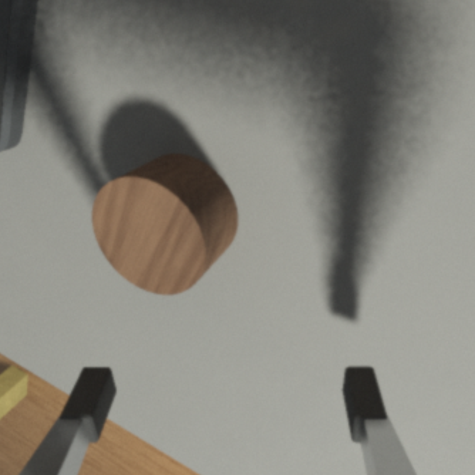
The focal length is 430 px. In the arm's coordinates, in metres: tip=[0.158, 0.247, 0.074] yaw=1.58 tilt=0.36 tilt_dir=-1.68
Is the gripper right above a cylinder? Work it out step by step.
Cylinder: at (165, 222)
Where the gripper would land: (265, 316)
Error right in the image ≈ -0.019 m
Error up in the image ≈ 0.040 m
Image right, in the arm's axes = (cos(yaw), sin(yaw)) = (cos(1.58), sin(1.58)) = (-0.009, 1.000)
Image up, in the arm's axes = (-sin(yaw), cos(yaw)) = (-1.000, -0.009)
Move = error right × image right + error up × image up = -0.019 × (-0.009, 1.000) + 0.040 × (-1.000, -0.009) = (-0.040, -0.019) m
New position = tip + move = (0.158, 0.247) + (-0.040, -0.019) = (0.118, 0.228) m
Length of the move = √((-0.040)² + (-0.019)²) = 0.044 m
Lined up (within 0.02 m)? 0.044 ≥ 0.02, so no
